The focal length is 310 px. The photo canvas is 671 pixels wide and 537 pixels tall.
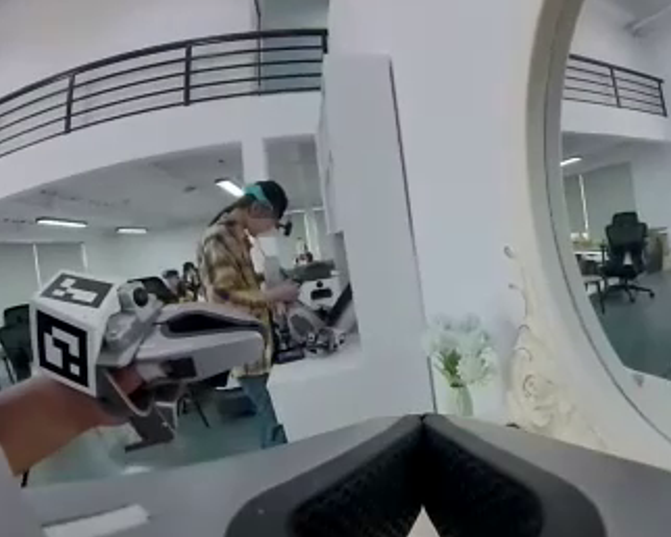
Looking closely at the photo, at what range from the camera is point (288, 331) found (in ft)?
4.914

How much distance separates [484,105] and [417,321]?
2.871ft

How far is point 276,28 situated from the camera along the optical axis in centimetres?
362.2

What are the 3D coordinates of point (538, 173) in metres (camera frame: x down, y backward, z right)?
(-0.128, -0.348, 0.265)

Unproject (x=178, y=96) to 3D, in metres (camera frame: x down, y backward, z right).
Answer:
(-1.899, -3.339, -1.886)

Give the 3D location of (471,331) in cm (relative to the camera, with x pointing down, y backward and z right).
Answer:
(12.7, -56.0, 25.7)

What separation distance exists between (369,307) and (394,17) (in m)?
1.058

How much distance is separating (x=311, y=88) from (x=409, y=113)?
2.905 metres

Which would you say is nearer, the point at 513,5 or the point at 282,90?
the point at 513,5

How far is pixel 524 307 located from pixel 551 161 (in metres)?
0.236

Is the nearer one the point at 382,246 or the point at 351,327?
the point at 382,246

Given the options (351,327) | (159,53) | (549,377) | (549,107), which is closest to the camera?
(549,107)

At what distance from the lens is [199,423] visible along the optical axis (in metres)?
2.451

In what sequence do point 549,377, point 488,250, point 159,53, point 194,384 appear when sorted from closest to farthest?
1. point 194,384
2. point 549,377
3. point 488,250
4. point 159,53

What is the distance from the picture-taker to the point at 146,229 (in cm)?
564.7

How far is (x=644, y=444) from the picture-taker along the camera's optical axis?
0.734ft

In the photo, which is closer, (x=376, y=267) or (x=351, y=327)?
(x=376, y=267)

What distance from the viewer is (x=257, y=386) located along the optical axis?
137.5cm

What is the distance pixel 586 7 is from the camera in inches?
8.64

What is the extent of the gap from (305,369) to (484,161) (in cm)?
106.0

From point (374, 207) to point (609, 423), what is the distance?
0.989 m

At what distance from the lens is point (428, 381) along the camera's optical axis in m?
1.211

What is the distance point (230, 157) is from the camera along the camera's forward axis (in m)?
3.690
